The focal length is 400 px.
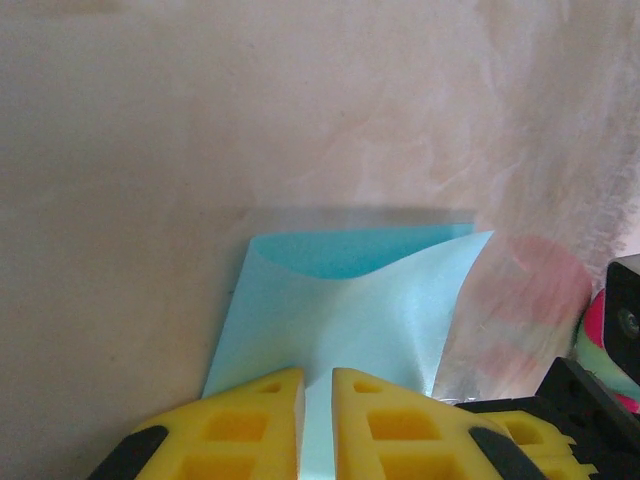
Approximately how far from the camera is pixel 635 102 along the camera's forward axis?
0.234 metres

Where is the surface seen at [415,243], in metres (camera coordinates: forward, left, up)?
(0.112, -0.029, 0.000)

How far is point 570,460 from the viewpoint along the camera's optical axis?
0.410 feet

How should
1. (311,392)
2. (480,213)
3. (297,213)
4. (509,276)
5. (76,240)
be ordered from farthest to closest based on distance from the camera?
(509,276), (480,213), (311,392), (297,213), (76,240)

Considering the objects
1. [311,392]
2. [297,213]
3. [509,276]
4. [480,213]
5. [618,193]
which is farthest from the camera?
[618,193]

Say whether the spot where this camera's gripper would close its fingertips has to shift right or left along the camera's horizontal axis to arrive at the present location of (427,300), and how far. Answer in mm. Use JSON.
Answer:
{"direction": "right", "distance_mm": 36}

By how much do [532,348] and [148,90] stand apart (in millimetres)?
256

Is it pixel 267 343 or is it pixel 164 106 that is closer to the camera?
pixel 164 106

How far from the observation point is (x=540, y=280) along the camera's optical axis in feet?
0.681

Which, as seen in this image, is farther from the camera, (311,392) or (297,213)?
(311,392)

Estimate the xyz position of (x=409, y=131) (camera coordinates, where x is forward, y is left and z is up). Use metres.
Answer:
(0.096, -0.023, 0.027)

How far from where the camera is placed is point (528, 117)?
13.9cm

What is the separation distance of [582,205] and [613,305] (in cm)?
10.8

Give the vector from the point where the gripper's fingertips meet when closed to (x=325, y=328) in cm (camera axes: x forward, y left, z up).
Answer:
(0.1, -0.2, 1.4)

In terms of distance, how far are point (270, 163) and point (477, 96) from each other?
74 mm

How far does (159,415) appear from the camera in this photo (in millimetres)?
69

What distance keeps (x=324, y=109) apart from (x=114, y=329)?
0.176ft

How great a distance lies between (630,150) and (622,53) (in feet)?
0.334

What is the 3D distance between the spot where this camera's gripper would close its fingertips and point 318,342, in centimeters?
1.0

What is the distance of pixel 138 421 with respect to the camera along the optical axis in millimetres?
68

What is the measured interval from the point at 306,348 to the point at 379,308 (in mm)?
26

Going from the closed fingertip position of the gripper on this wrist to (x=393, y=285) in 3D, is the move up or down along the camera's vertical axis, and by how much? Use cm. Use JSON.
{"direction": "up", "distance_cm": 2.3}

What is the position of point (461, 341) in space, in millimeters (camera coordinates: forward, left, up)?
(158, -60, -39)

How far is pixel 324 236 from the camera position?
8.6 centimetres

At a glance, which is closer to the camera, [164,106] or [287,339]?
[164,106]

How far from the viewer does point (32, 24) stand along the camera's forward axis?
44mm

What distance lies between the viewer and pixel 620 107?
215 millimetres
